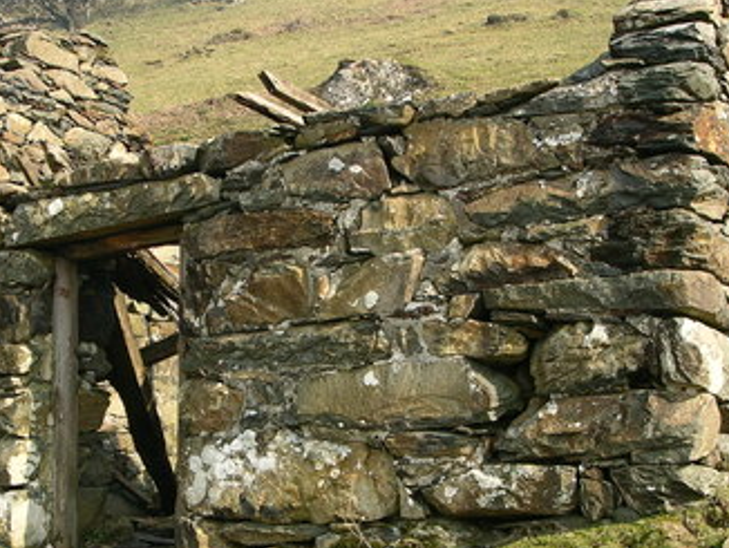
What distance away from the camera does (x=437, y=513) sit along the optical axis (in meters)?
5.72

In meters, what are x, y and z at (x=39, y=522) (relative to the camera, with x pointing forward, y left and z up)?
(7.19, 1.91, -1.46)

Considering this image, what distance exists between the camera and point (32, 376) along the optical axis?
7.28m

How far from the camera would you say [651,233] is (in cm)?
547

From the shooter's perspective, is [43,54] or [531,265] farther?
[43,54]

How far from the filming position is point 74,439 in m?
7.52

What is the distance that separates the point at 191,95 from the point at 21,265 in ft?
48.8

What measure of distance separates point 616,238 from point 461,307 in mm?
775

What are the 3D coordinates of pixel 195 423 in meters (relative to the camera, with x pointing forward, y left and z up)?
(6.35, 0.87, -0.77)

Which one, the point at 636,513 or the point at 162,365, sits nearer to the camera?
the point at 636,513

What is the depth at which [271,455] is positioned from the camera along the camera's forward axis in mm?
6108

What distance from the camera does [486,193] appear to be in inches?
232

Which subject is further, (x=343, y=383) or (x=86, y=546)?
(x=86, y=546)

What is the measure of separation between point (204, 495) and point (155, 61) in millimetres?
22300

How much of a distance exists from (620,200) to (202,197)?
7.25ft

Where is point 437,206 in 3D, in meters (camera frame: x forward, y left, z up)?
(5.99, -0.35, 0.32)

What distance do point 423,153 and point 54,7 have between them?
109ft

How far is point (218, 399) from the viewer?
6316 millimetres

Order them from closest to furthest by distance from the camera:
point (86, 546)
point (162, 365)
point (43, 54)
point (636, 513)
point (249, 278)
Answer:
point (636, 513) < point (249, 278) < point (86, 546) < point (162, 365) < point (43, 54)

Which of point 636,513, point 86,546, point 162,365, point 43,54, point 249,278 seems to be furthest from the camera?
point 43,54

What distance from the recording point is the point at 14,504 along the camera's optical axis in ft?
23.4

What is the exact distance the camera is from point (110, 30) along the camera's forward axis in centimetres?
3456

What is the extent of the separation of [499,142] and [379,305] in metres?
0.97
